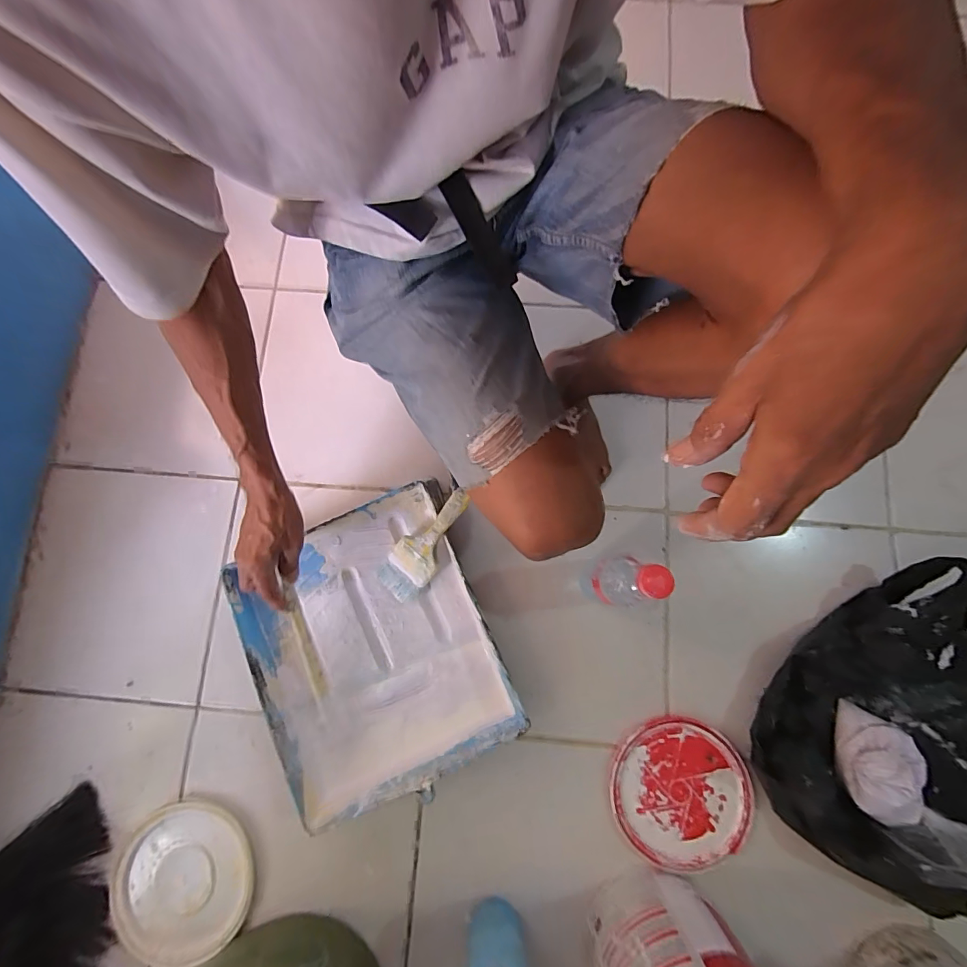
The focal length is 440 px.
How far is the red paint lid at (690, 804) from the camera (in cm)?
56.5
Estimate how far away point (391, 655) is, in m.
0.544
